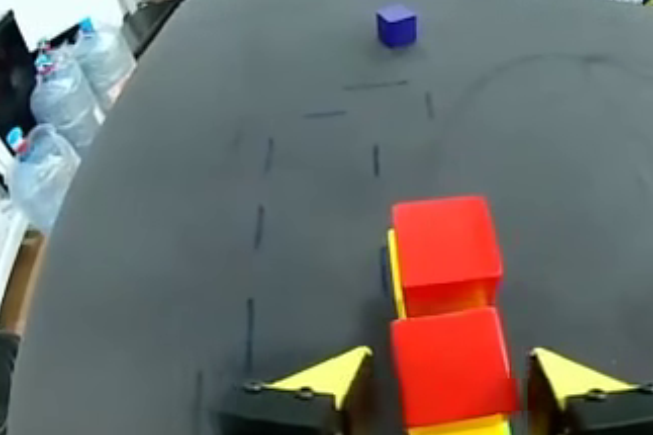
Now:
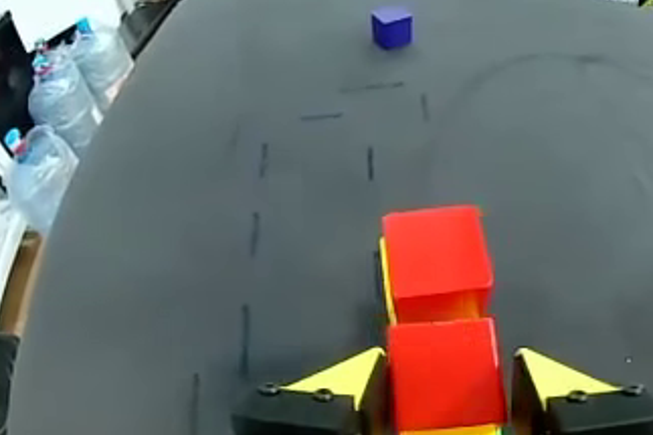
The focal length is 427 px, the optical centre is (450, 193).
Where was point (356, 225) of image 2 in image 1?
[362, 222]
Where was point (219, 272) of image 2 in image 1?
[223, 268]
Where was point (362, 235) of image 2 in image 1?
[368, 232]
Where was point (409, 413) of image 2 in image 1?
[415, 407]
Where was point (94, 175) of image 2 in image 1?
[96, 174]
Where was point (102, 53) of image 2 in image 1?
[104, 53]
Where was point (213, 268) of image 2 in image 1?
[217, 264]
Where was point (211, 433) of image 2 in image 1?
[213, 431]
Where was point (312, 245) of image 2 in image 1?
[317, 242]
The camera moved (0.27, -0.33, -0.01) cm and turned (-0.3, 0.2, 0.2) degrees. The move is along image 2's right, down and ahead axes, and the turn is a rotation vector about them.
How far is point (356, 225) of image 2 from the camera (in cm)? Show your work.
Match in image 1: (362, 222)
Lens distortion: small
With the camera's turn undone = (362, 222) rotated by (0.3, -0.2, -0.2) degrees = (361, 220)
Parallax in x = 361 - 356 = 5 px, too small to triangulate
Depth by eye: about 27.6 cm
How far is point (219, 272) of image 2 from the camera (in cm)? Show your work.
Match in image 1: (223, 268)
Lens distortion: too large to triangulate
Depth by eye: about 24.7 cm
